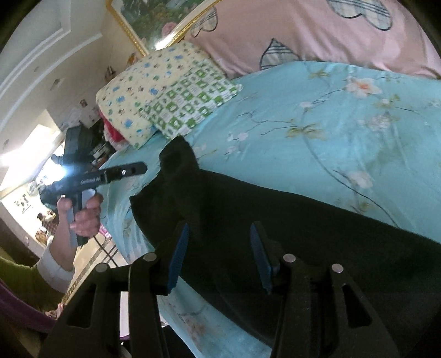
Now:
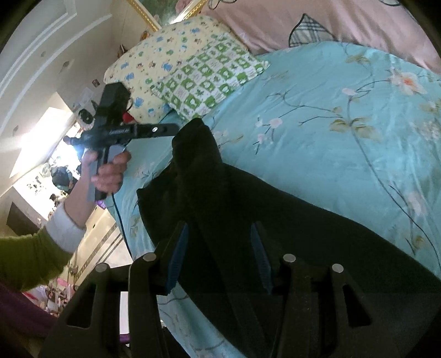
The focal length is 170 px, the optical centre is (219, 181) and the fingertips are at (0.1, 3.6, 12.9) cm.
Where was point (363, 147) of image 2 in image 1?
[310, 146]
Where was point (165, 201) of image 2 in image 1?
[154, 204]
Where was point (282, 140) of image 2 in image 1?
[246, 149]
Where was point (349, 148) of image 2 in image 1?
[299, 148]
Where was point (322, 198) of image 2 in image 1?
[278, 186]
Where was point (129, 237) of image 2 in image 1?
[123, 239]
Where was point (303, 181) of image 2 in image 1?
[262, 176]
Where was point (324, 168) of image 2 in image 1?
[278, 165]
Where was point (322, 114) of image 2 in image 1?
[280, 126]
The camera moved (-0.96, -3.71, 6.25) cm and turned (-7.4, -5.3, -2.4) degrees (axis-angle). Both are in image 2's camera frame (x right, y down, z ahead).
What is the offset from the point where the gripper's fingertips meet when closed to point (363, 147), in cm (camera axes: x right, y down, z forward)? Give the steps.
Match in image 1: (310, 146)
Lens distortion: too large to triangulate
Depth ≈ 15.3 cm
Right of the camera ≈ 18.2 cm
Down from the camera ≈ -4.3 cm
From the fingertips = (right, down, depth) − fingertips = (18.2, -4.3, 15.3) − (0.1, 3.6, 12.9) = (18.1, -7.9, 2.4) cm
Is that point where the fingertips would close? no
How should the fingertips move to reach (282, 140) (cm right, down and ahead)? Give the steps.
Match in image 1: (246, 149)
Lens distortion: too large to triangulate
Depth ≈ 24.1 cm
Right of the camera ≈ 9.6 cm
Down from the camera ≈ -6.3 cm
From the fingertips = (right, down, depth) − fingertips = (9.6, -6.3, 24.1) − (0.1, 3.6, 12.9) = (9.5, -9.9, 11.2) cm
Is that point where the fingertips would close? no
